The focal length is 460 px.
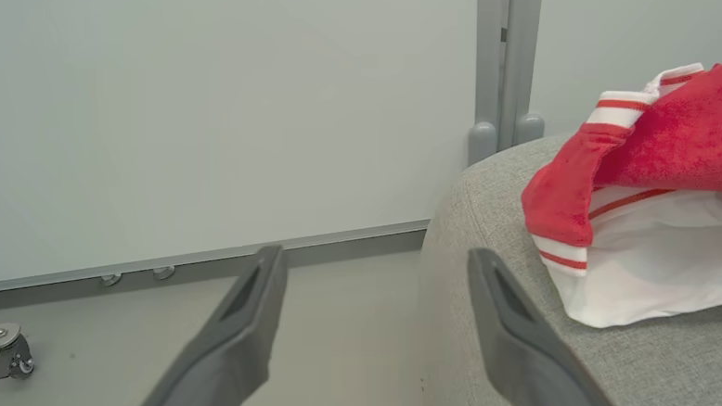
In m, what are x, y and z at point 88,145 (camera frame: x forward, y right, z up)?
(0.613, -0.368, 0.078)

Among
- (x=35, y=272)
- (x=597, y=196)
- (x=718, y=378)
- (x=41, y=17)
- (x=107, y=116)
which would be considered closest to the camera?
(x=718, y=378)

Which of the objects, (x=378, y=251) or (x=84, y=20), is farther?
(x=378, y=251)

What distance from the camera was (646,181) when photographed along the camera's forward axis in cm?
20.0

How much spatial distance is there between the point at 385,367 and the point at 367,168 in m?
0.279

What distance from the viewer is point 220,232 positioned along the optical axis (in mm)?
711

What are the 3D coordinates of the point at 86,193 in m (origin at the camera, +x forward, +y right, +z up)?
(0.654, -0.396, 0.014)

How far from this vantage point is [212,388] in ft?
0.232

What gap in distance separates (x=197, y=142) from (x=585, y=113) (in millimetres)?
539

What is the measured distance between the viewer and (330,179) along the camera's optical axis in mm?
670

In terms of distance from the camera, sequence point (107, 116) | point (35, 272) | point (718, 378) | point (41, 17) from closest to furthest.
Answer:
point (718, 378) → point (41, 17) → point (107, 116) → point (35, 272)

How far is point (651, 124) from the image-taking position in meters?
0.201

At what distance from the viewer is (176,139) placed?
0.620 meters

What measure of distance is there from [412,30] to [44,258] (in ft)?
2.160

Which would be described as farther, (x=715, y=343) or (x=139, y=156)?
(x=139, y=156)

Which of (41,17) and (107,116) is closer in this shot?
(41,17)

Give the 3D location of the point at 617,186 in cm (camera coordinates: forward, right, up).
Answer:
(23.2, 13.1, 0.8)

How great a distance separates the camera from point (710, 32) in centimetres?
58.8

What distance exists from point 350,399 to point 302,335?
0.130m

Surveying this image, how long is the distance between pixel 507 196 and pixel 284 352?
436 mm

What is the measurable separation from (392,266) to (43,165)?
53.4 centimetres

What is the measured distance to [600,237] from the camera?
261 millimetres

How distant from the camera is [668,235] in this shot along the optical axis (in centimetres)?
24.1
